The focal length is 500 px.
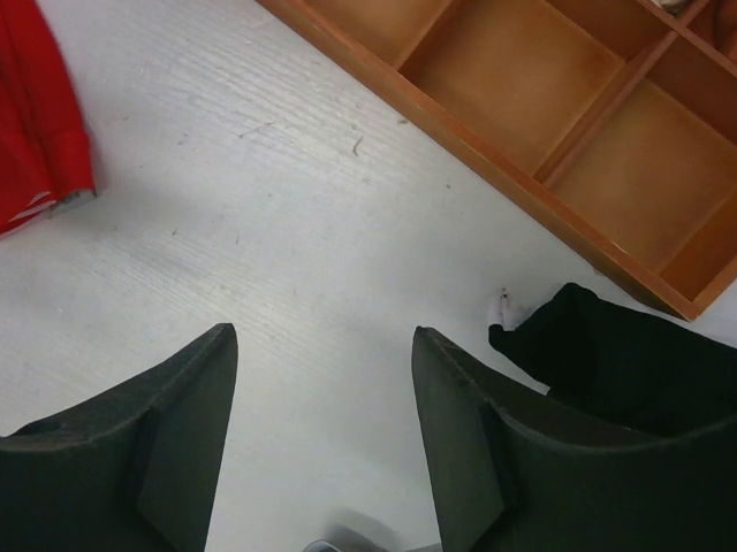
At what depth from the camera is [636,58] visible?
0.24m

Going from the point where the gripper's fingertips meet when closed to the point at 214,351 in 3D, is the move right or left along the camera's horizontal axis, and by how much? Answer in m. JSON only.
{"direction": "left", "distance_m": 0.023}

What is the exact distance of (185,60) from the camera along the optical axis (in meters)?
0.28

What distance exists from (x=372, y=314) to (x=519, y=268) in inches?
3.34

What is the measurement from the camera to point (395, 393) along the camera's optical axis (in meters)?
0.29

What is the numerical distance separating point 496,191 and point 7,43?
0.29 m

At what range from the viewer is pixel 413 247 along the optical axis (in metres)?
0.28

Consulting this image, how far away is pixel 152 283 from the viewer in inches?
11.55

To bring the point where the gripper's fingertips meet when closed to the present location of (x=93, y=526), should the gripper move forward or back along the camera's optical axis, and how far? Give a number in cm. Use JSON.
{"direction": "back", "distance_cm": 9.0}

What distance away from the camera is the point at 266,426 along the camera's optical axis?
300 millimetres

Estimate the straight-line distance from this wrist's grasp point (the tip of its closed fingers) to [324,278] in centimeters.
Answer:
13.9

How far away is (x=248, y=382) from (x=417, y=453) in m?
0.11

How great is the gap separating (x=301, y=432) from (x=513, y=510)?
0.802 feet

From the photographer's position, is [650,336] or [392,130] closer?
[650,336]

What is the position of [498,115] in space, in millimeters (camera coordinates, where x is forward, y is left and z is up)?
(266, -67, 84)

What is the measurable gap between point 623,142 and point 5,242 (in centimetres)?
36.4

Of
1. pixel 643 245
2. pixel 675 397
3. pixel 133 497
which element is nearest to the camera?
pixel 133 497

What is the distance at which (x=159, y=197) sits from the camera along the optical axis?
0.29m

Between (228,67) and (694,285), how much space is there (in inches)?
10.25

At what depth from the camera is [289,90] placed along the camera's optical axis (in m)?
0.28

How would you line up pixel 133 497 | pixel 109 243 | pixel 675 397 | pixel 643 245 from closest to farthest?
1. pixel 133 497
2. pixel 675 397
3. pixel 643 245
4. pixel 109 243

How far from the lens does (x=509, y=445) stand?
0.07 meters

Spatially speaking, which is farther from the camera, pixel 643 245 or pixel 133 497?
pixel 643 245

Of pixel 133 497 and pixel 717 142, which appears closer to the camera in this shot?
pixel 133 497

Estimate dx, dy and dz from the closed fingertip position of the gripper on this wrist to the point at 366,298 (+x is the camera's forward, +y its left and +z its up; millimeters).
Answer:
(138, -12, 5)

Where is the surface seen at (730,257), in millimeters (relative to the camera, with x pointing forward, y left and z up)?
(230, -159, 8)

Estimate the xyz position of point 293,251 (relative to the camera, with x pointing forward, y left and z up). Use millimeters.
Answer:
(286, 44, 14)
